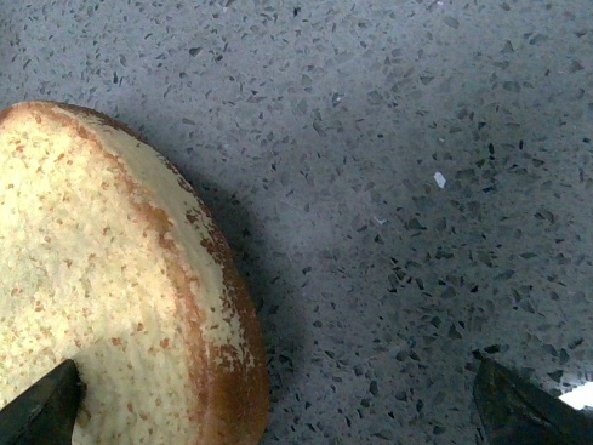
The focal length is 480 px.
In end-effector coordinates, the vertical delta from the gripper's pointing axis to the slice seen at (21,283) is 11 millimeters up.
Measured along the approach axis, the fingertips are short of the slice by 17 millimeters.
The TCP must translate sideways to align with the slice, by 55 millimeters to the left.
